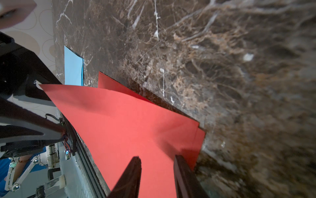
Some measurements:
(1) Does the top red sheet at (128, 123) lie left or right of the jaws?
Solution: Left
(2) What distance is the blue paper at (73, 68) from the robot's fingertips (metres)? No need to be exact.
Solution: About 0.33 metres
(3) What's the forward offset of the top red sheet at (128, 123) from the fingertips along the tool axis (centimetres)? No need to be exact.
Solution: About 5 centimetres
